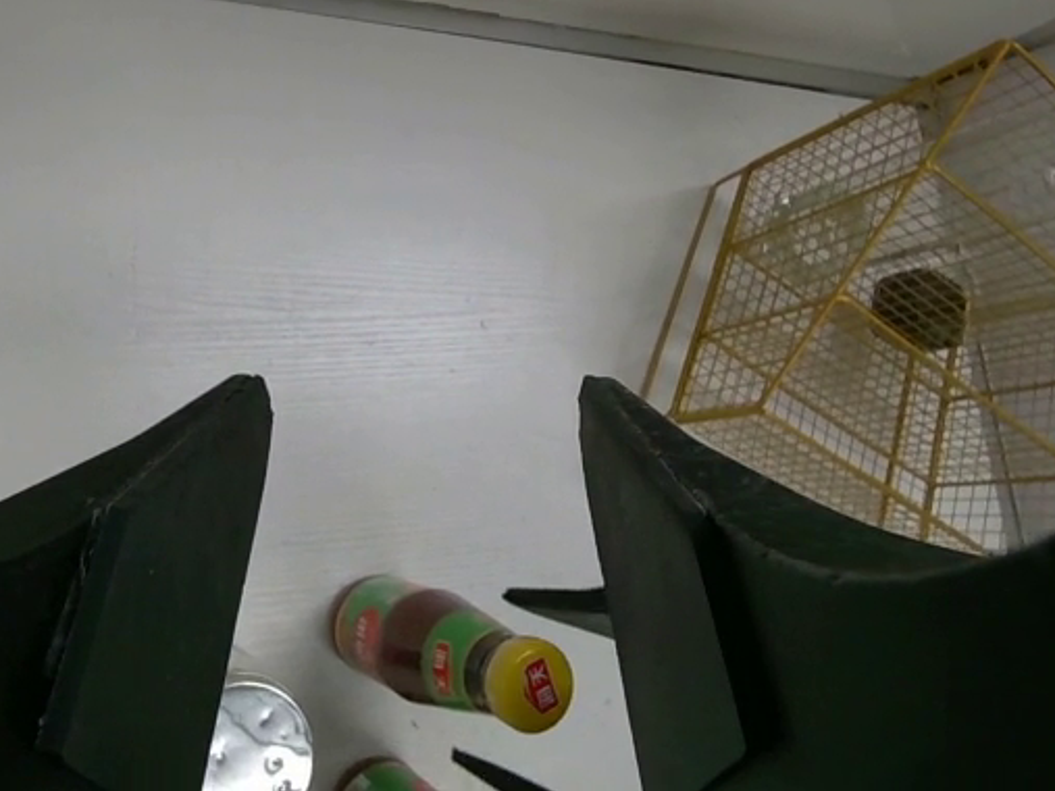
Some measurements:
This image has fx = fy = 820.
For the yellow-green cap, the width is 3.4 cm.
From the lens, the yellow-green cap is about 30.0 cm away.
